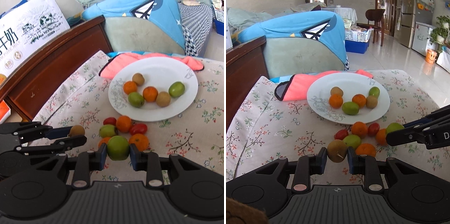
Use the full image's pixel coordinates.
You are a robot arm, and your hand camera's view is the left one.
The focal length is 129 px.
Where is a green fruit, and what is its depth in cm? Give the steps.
Pixel: (118, 147)
Edge pixels: (118, 135), (118, 160)
Apparent size = 160 - 135 = 25 px
True size: about 2.7 cm
Depth = focal length * true size / apparent size = 129 * 2.7 / 25 = 13.9 cm
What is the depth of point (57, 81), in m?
0.388
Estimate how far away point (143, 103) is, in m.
0.243
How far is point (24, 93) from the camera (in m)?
0.317
